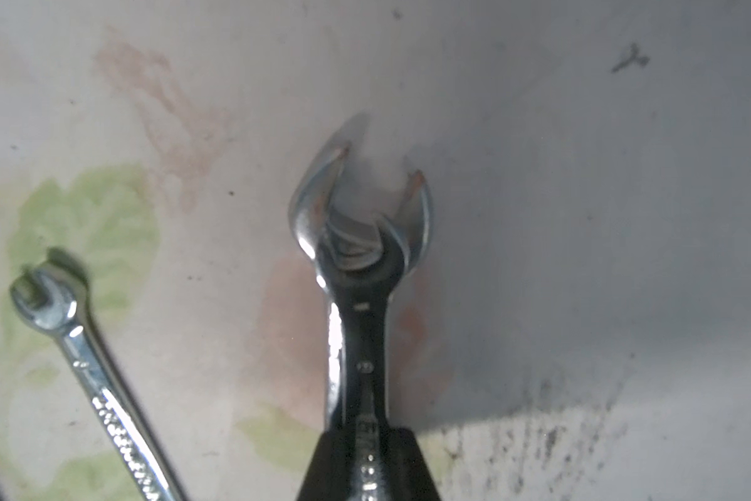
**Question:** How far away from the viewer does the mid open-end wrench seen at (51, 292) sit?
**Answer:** 3.6 inches

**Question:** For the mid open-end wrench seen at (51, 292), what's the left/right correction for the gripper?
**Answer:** Left 2.6 inches

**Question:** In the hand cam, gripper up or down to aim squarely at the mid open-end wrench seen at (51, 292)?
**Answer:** Up

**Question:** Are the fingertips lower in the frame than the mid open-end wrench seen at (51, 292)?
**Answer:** Yes

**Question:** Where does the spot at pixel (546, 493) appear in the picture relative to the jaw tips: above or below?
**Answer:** Below

